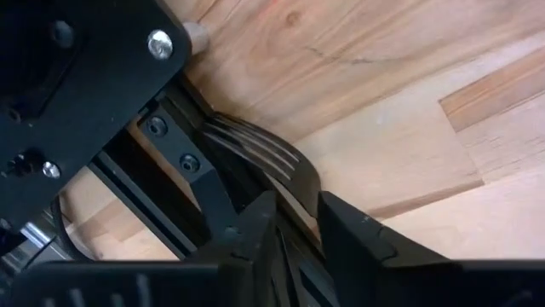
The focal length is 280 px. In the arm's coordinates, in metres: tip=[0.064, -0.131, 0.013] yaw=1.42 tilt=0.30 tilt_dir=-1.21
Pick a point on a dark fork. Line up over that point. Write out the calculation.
Dark fork: at (259, 158)
Spot straight below the gripper: (306, 181)
Gap right in the image ≈ -0.021 m
Gap up in the image ≈ 0.012 m
Image right, in the arm's axes = (cos(yaw), sin(yaw)) = (cos(1.42), sin(1.42)) = (0.150, 0.989)
Image up, in the arm's axes = (-sin(yaw), cos(yaw)) = (-0.989, 0.150)
Move = gap right × image right + gap up × image up = -0.021 × (0.150, 0.989) + 0.012 × (-0.989, 0.150) = (-0.015, -0.019) m
Goal = tip + move = (0.064, -0.131) + (-0.015, -0.019) = (0.049, -0.150) m
Distance to move = √((-0.015)² + (-0.019)²) = 0.024 m
Already lined up (within 0.02 m)? 0.024 ≥ 0.02, so no
